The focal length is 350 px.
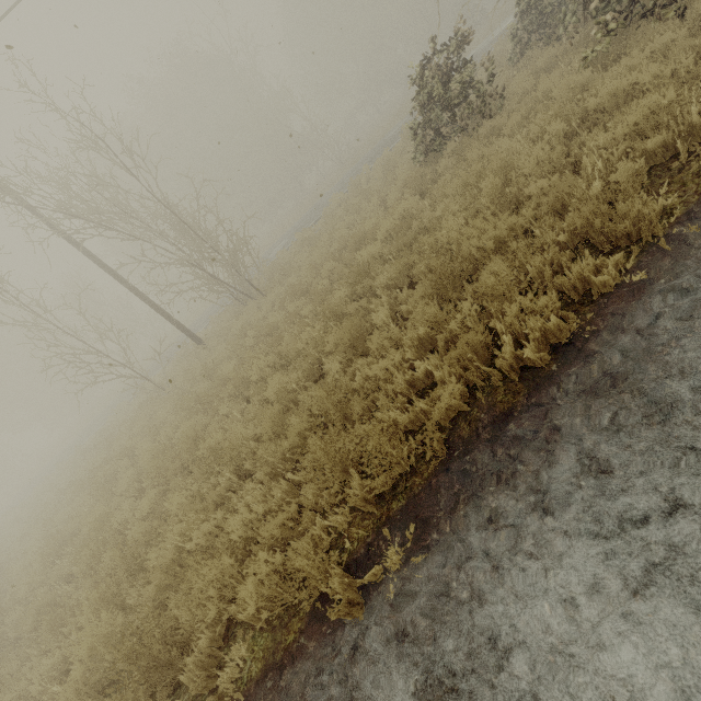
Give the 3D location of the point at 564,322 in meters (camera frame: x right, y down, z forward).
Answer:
(2.20, -0.29, 3.61)

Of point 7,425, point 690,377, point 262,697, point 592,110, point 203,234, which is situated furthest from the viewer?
point 7,425

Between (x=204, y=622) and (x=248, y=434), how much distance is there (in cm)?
259

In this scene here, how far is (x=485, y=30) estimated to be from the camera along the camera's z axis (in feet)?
86.7

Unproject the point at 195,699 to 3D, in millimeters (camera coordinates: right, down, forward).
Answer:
(-1565, 3522, 3539)

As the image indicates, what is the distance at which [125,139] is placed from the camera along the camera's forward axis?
1278 inches

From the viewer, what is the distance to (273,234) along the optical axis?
29.5 m

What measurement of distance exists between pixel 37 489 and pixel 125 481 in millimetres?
17900

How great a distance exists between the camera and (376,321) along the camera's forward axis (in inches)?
232

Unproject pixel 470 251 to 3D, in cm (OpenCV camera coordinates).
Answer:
(166, -137, 485)

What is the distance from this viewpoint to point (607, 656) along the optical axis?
202cm

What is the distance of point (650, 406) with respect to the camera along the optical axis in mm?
2652

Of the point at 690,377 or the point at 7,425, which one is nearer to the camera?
the point at 690,377

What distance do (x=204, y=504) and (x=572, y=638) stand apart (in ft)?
16.4

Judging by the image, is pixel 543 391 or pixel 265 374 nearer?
pixel 543 391

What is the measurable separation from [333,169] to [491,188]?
35.0 metres

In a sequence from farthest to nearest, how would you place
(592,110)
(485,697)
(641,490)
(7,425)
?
(7,425), (592,110), (641,490), (485,697)

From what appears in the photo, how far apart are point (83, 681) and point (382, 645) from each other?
15.4ft

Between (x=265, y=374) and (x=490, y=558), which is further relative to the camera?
(x=265, y=374)

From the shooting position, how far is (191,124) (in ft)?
104

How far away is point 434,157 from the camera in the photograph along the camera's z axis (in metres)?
10.3
